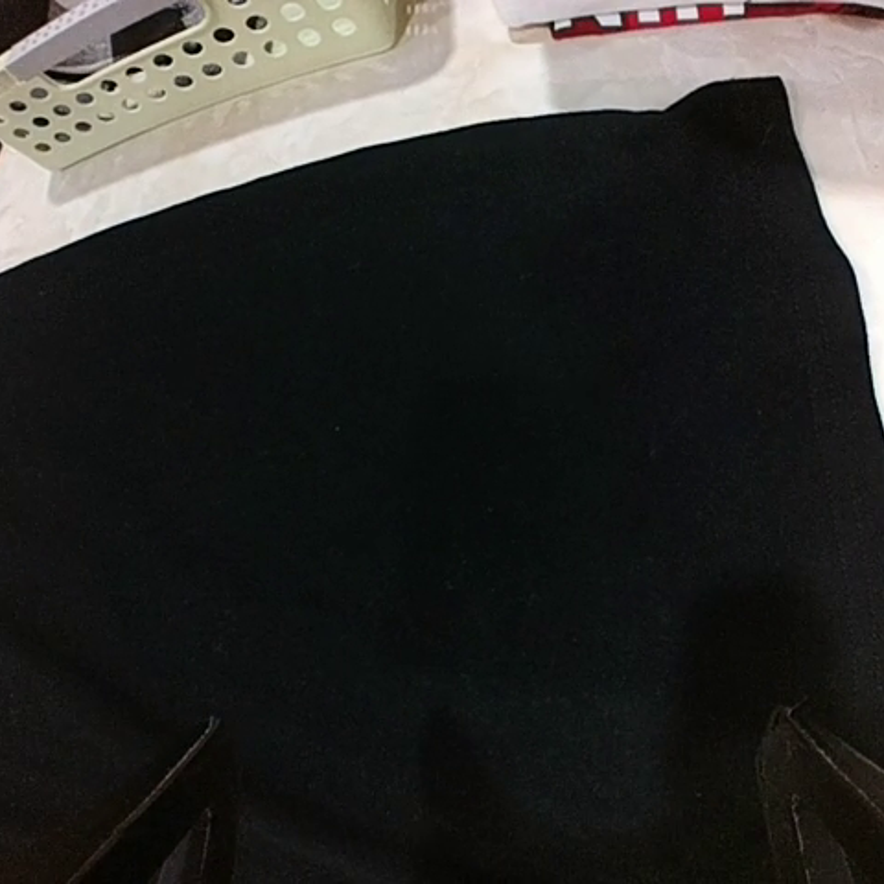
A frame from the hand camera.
the way the white basket located at (x=251, y=45) has to move sideways to be horizontally centred in the shot: right.
To reach the black cloth located at (x=450, y=461), the white basket located at (x=251, y=45) would have to move horizontally in the image, toward the right.
Looking at the image, the white basket located at (x=251, y=45) is positioned relative to the black cloth located at (x=450, y=461) in this vertical direction: up.
